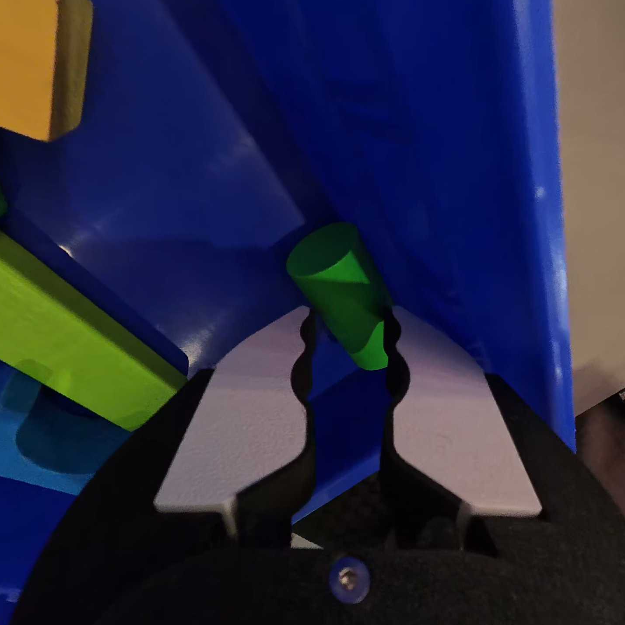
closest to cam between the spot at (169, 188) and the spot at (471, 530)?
the spot at (471, 530)
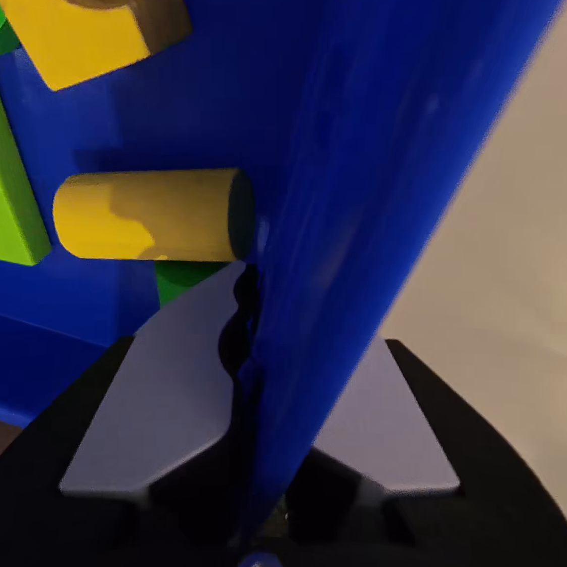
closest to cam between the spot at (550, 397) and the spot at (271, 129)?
the spot at (271, 129)
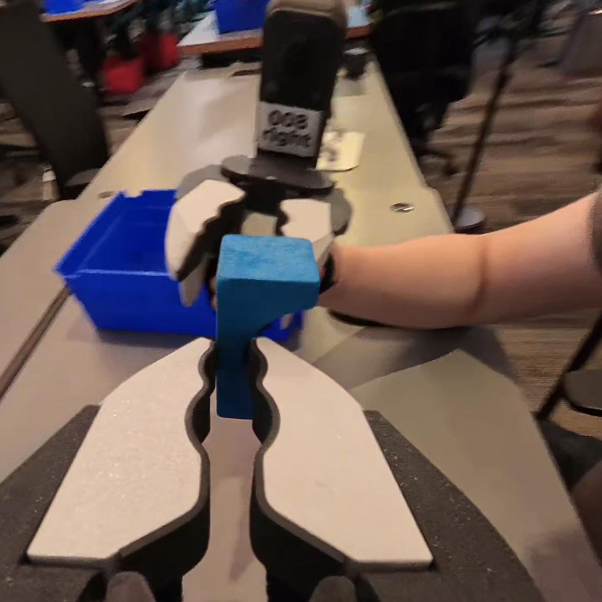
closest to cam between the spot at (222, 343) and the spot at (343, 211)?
the spot at (222, 343)
